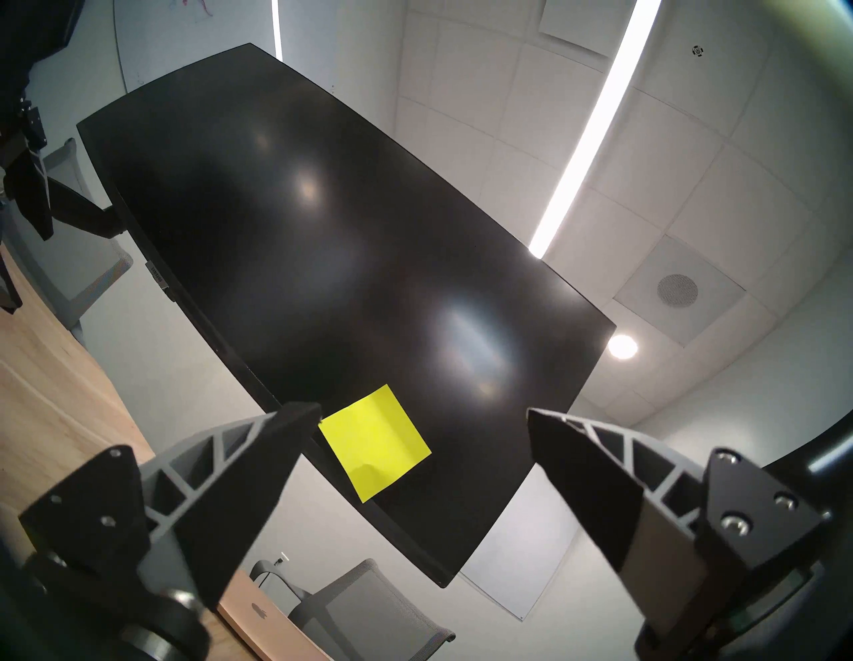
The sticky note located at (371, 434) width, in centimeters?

roughly 7.3 cm

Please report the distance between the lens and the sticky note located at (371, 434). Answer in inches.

roughly 11.0 in

